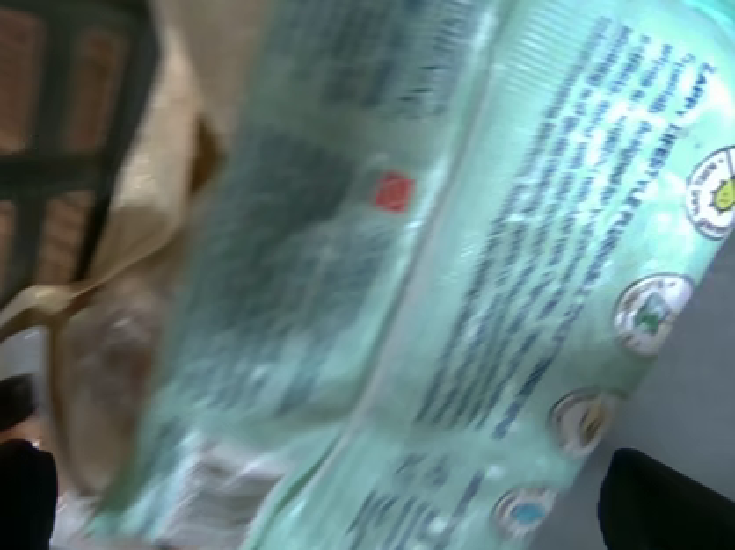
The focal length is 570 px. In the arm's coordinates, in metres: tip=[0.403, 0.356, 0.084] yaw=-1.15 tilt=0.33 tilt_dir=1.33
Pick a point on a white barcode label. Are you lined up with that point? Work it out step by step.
White barcode label: at (227, 478)
Where the gripper would land: (315, 473)
Gap right in the image ~ -0.012 m
Gap up in the image ~ 0.002 m
Image right, in the arm's axes = (cos(yaw), sin(yaw)) = (cos(-1.15), sin(-1.15)) = (0.408, -0.913)
Image up, in the arm's axes = (-sin(yaw), cos(yaw)) = (0.913, 0.408)
Move = gap right * image right + gap up * image up = -0.012 * (0.408, -0.913) + 0.002 * (0.913, 0.408) = (-0.003, 0.012) m
Target = tip + move = (0.403, 0.356) + (-0.003, 0.012) = (0.400, 0.368) m
Distance to move = sqrt((-0.003)**2 + 0.012**2) = 0.012 m
Lined up (within 0.02 m)? 0.012 < 0.02, so yes
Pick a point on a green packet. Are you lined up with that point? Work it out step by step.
Green packet: at (524, 120)
Where the gripper would land: (315, 473)
Gap right in the image ~ 0.028 m
Gap up in the image ~ 0.057 m
Image right, in the arm's axes = (cos(yaw), sin(yaw)) = (cos(-1.15), sin(-1.15)) = (0.408, -0.913)
Image up, in the arm's axes = (-sin(yaw), cos(yaw)) = (0.913, 0.408)
Move = gap right * image right + gap up * image up = 0.028 * (0.408, -0.913) + 0.057 * (0.913, 0.408) = (0.063, -0.002) m
Target = tip + move = (0.403, 0.356) + (0.063, -0.002) = (0.466, 0.354) m
Distance to move = sqrt(0.063**2 + (-0.002)**2) = 0.063 m
Lined up (within 0.02 m)? 0.063 >= 0.02, so no
